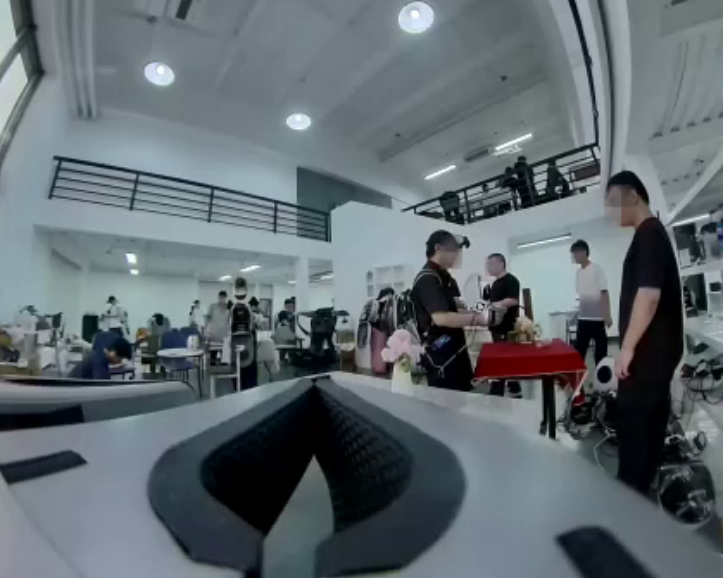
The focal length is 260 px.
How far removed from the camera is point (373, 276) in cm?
511.1

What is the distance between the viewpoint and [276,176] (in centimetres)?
552.9

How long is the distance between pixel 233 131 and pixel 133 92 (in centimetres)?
239.8

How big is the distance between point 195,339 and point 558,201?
6.055 m

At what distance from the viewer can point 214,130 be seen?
4.395 m

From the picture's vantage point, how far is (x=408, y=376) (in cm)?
91.9

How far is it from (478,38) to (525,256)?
464.5cm

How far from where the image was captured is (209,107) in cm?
425.4

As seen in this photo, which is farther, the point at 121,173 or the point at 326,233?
the point at 326,233

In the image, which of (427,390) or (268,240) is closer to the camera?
(427,390)

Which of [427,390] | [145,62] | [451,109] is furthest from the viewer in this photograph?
[451,109]

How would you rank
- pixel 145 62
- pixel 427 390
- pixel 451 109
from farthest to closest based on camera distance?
pixel 451 109 → pixel 145 62 → pixel 427 390

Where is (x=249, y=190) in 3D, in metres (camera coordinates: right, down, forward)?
(-2.428, -2.131, 5.056)

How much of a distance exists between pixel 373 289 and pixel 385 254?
2.310 ft

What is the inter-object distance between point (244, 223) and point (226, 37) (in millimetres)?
3714

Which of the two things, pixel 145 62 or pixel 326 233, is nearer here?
pixel 145 62

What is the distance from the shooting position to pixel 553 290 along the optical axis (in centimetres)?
516.7

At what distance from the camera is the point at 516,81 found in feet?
15.178

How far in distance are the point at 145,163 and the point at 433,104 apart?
21.909 ft

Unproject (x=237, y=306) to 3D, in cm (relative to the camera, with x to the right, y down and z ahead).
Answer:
(-158.1, 25.5, 311.7)

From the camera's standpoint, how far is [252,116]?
4.973 metres

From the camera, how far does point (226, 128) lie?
4.568 m

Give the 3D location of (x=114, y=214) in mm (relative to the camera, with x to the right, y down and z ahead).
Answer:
(-4118, -1138, 3076)
